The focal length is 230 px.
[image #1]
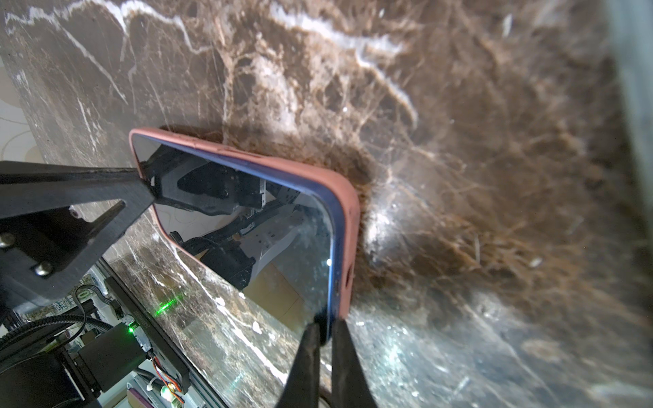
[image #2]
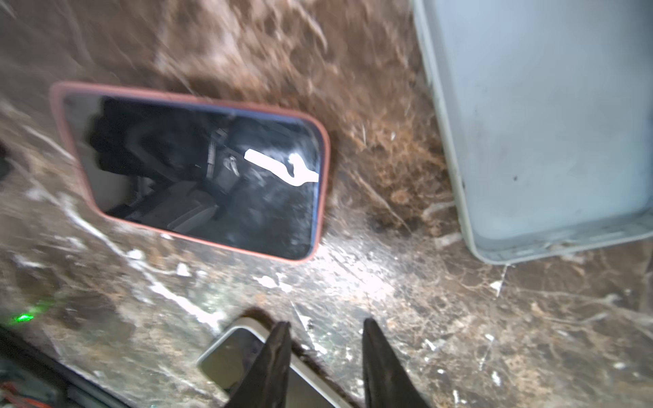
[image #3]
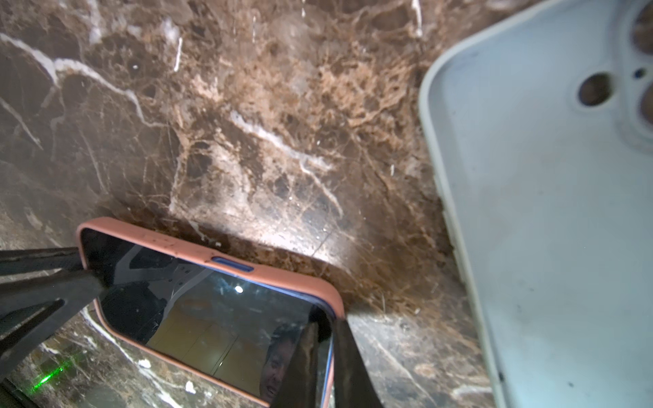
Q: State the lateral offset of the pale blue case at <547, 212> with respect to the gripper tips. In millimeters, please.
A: right by 70 mm
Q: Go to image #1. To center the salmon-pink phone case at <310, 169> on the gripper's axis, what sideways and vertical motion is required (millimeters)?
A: left by 5 mm / up by 59 mm
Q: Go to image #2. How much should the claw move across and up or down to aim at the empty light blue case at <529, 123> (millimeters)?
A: right by 85 mm / up by 72 mm
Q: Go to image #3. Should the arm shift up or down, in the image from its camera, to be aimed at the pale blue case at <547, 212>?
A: up
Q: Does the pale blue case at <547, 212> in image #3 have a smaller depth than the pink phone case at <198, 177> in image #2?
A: yep
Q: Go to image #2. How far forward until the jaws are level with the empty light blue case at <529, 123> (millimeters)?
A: approximately 35 mm
